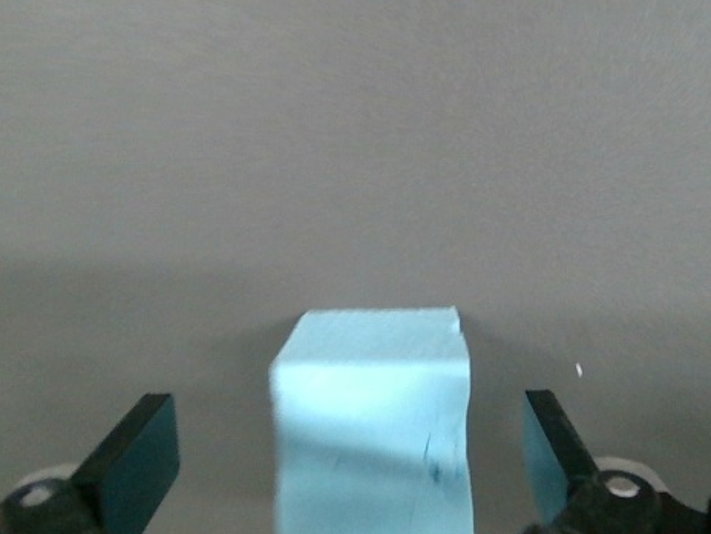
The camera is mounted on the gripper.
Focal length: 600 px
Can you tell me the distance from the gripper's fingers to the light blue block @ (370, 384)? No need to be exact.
2 cm.
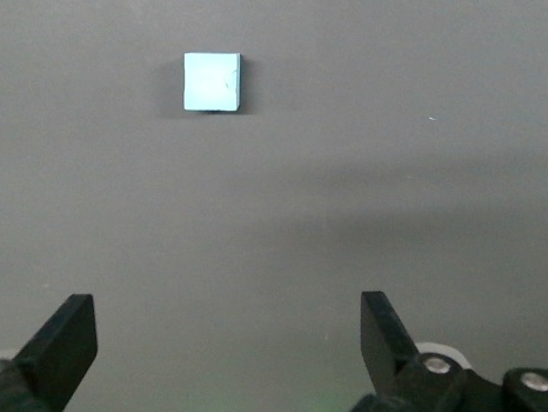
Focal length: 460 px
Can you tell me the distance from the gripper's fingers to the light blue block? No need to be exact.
37 cm.
